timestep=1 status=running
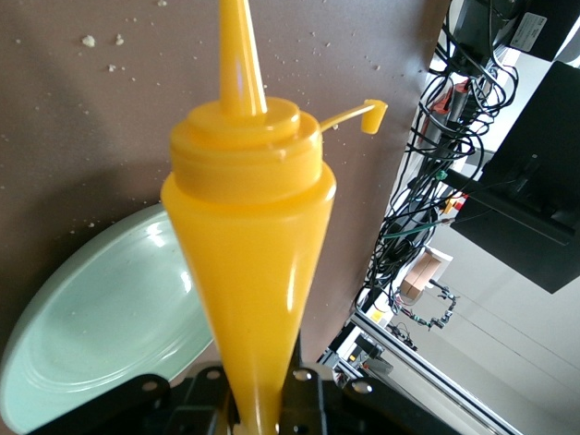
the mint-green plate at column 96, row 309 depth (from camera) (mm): 235
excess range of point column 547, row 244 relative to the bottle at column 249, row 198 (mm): 706
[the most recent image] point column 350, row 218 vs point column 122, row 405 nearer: point column 122, row 405
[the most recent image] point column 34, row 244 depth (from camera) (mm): 181
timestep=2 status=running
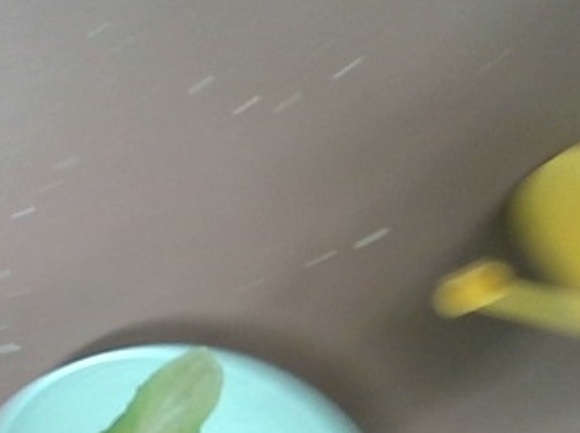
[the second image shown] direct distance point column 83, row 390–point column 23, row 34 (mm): 163
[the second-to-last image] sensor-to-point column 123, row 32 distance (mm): 162
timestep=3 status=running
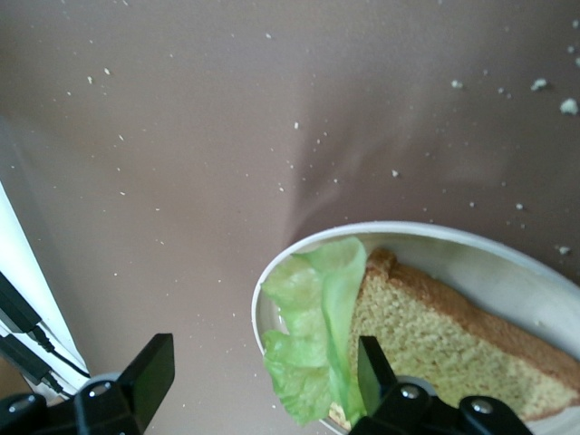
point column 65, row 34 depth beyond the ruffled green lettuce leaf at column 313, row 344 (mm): 35
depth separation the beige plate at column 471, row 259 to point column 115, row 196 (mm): 127
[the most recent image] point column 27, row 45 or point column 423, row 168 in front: point column 423, row 168
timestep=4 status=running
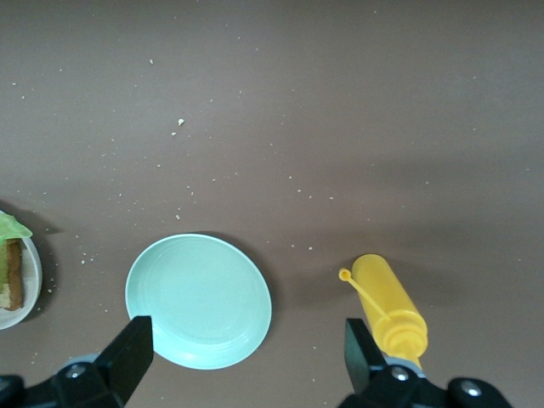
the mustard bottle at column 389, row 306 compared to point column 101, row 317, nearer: mustard bottle at column 389, row 306
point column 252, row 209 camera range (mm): 425
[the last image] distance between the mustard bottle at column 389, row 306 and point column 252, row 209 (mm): 204
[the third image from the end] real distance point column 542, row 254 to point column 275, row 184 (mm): 112
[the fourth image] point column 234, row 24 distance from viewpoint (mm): 378
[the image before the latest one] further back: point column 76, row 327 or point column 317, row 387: point column 76, row 327
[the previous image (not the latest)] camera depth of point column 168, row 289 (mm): 319
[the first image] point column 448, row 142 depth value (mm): 674
